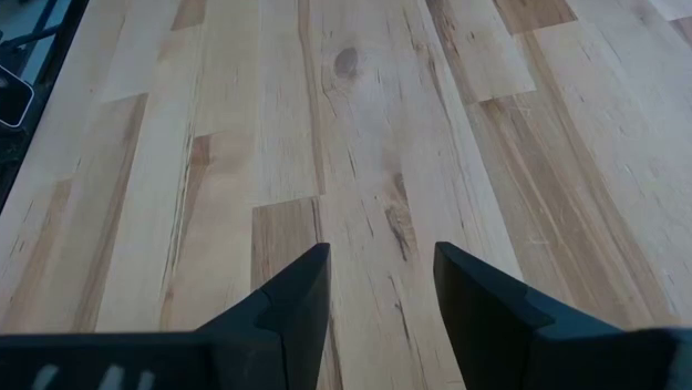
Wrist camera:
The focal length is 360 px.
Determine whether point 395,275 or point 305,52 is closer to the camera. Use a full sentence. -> For point 395,275 versus point 305,52, closer to the camera is point 395,275.
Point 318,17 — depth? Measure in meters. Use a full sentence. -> The range from the camera to point 318,17 is 0.282 m.
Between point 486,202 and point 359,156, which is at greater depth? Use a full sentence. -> Of point 486,202 and point 359,156, the camera is farther from point 359,156.
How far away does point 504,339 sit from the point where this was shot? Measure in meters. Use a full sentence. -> The camera is separated from point 504,339 by 0.066 m.
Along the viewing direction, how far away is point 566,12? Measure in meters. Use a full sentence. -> The camera sees point 566,12 at a depth of 0.234 m.
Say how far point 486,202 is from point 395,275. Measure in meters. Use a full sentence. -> Between point 486,202 and point 395,275, the distance is 0.060 m.
